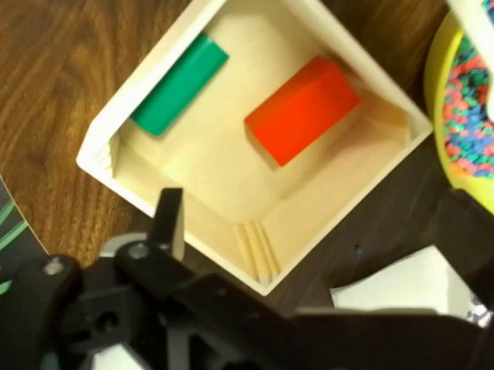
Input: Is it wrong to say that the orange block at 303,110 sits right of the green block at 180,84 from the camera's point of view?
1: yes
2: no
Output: 2: no
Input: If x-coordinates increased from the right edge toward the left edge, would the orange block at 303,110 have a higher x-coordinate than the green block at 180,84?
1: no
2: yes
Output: 1: no
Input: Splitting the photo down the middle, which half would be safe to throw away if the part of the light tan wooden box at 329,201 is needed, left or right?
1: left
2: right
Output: 1: left
